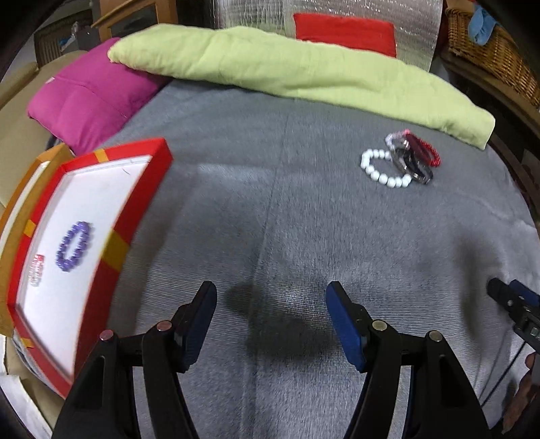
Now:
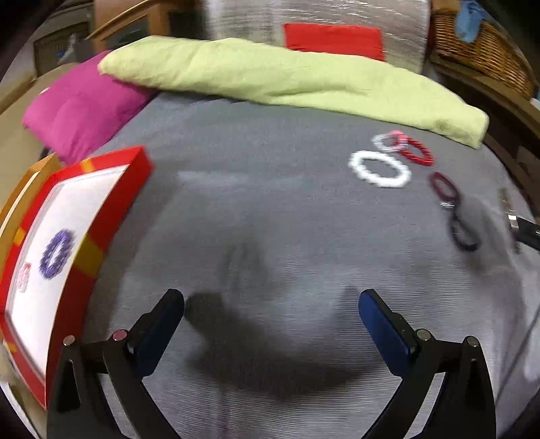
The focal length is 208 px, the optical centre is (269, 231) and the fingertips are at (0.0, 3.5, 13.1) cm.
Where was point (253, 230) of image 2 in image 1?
[274, 224]
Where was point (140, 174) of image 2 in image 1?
[162, 166]
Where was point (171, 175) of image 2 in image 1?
[191, 168]
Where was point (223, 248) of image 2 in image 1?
[247, 242]
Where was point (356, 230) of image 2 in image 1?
[365, 228]
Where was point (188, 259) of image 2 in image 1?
[214, 252]
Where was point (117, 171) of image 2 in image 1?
[135, 162]
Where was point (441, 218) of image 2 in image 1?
[444, 220]
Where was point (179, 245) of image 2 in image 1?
[204, 239]
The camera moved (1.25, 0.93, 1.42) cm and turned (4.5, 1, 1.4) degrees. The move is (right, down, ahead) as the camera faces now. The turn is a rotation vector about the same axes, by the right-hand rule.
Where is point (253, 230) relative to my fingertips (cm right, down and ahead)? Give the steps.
Match in image 1: (274, 224)
Lens distortion: small
Corrected for the turn = (274, 224) rotated by (-4.5, -1, -1.4) degrees = (270, 240)
Parallax in x = 270 - 253 = 17 px
Pixels from centre = 270 - 269 = 1 px
Depth = (focal length · move right - pixels from centre · move ahead) / parallax = (208 · 1.25 - 1 · 1.42) / 17 = (260 - 1.42) / 17 = 258.58 / 17 = 15.2 cm
Right of the camera = (x - centre x) · depth / focal length = (253 - 269) · 15.2 / 208 = -1.2 cm
Down from the camera = (y - centre y) · depth / focal length = (230 - 231) · 15.2 / 208 = -0.1 cm
Offset = (right, down, depth) - fingertips = (-1.2, -0.1, 15.2) - (0.0, 3.5, 13.1) = (-1.2, -3.6, 2.1) cm
Is that point where the fingertips would close? no
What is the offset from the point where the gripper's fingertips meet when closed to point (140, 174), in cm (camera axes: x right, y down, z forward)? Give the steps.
Match in image 1: (162, 166)
Lens distortion: too large to triangulate
Depth by eye ≈ 17.8 cm
Right of the camera ≈ -13.2 cm
Down from the camera ≈ -5.9 cm
Offset = (right, down, depth) - fingertips = (-13.2, -5.9, 17.8) - (0.0, 3.5, 13.1) = (-13.2, -9.4, 4.7) cm
Is that point where the fingertips would close? no
